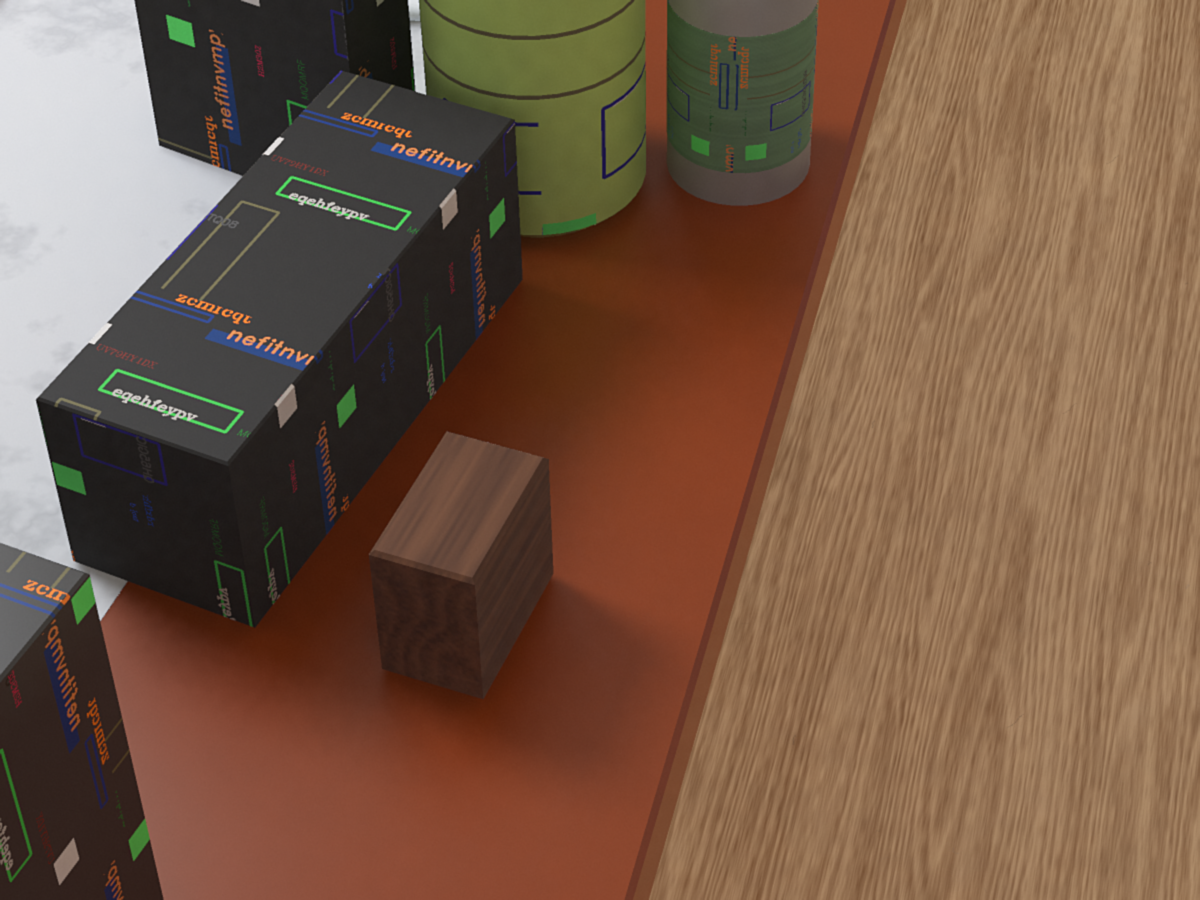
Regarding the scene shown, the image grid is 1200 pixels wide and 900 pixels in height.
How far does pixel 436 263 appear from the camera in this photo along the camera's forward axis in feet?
2.723

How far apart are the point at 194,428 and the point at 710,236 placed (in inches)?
9.64

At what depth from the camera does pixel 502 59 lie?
861mm

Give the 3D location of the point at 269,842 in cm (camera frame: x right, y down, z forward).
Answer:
(-9.5, 11.2, 72.8)

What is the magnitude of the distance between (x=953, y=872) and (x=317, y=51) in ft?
3.218

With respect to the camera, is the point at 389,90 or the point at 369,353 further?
the point at 389,90

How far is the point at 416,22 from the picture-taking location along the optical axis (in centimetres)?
101.9

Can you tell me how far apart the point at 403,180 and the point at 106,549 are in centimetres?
15.3

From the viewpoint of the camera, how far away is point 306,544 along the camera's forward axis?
0.802 metres

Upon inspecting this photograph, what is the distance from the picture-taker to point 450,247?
0.836 m

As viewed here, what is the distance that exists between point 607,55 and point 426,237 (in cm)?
10.3

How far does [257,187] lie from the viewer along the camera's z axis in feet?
2.719

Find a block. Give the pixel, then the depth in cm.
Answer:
(463,564), 73.3 cm

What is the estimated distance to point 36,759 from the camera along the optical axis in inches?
23.76

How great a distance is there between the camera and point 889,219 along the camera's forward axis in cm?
219.9

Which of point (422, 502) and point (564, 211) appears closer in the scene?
point (422, 502)

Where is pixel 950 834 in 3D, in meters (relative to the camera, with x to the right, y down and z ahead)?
(0.238, 0.261, 1.727)

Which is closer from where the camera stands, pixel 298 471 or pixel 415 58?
pixel 298 471
